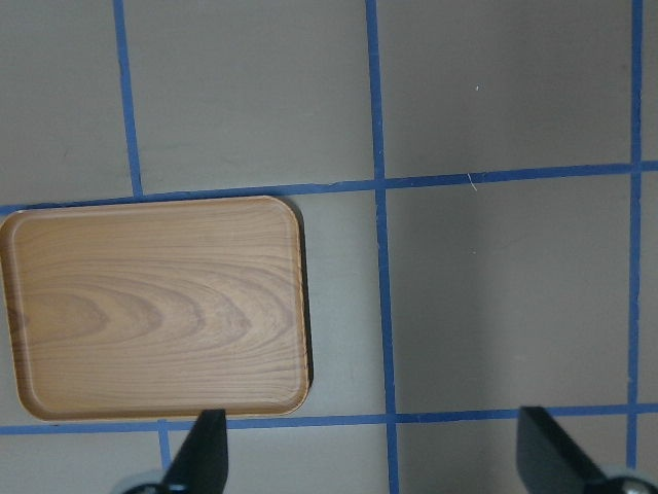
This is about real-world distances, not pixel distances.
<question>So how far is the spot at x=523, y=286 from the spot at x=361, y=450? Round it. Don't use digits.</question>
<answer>Twenty-four centimetres</answer>
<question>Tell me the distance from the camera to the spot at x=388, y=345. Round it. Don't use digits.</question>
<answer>Forty-nine centimetres</answer>
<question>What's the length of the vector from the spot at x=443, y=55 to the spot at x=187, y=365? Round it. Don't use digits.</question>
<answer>Forty centimetres</answer>
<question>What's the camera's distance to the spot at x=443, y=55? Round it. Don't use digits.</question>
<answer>Forty-five centimetres</answer>
